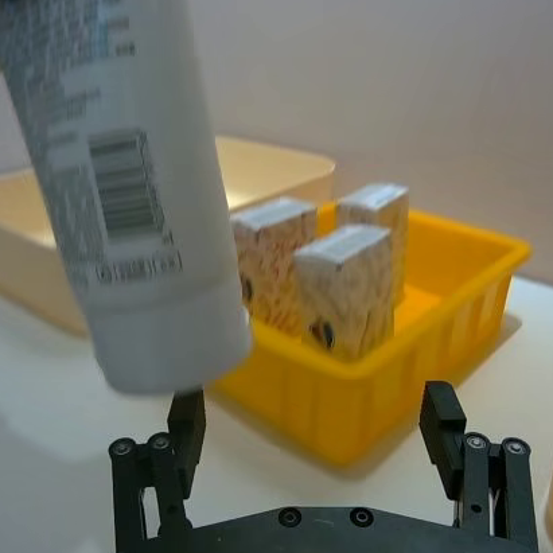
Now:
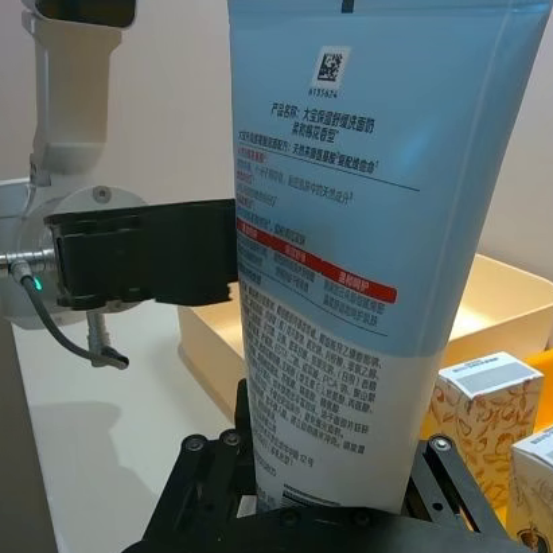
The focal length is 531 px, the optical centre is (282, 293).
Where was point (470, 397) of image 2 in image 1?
[256, 229]
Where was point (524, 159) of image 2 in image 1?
[287, 47]
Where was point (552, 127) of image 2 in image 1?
[306, 13]
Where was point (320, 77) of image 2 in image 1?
out of view
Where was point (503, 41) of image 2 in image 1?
out of view
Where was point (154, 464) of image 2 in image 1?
out of view
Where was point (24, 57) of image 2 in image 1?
out of view
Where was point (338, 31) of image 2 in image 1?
out of view
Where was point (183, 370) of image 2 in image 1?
out of view
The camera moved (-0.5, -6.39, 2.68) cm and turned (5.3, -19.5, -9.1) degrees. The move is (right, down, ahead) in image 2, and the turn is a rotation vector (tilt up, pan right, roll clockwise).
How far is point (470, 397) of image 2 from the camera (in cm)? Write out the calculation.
In image 1: (256, 229)
Lens distortion: small
Corrected for the turn = (256, 229) rotated by (-5.3, 19.5, 9.1) degrees = (447, 288)
Shift in y = 288 - 397 = -109 px
Pixels from centre = 288 - 293 = -5 px
Depth = (focal length * move down - pixels from centre * move ahead) / shift = (531 * (-6.39) - (-5) * 2.68) / (-109) = (-3393.09 - (-13.4)) / (-109) = -3379.69 / (-109) = 31.0 cm
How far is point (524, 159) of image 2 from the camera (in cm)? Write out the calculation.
In image 1: (287, 47)
Lens distortion: small
Corrected for the turn = (287, 47) rotated by (-5.3, 19.5, 9.1) degrees = (509, 107)
Shift in y = 107 - 159 = -52 px
Pixels from centre = 107 - 293 = -186 px
Depth = (focal length * move down - pixels from centre * move ahead) / shift = (531 * (-6.39) - (-186) * 2.68) / (-52) = (-3393.09 - (-498.48)) / (-52) = -2894.61 / (-52) = 55.7 cm
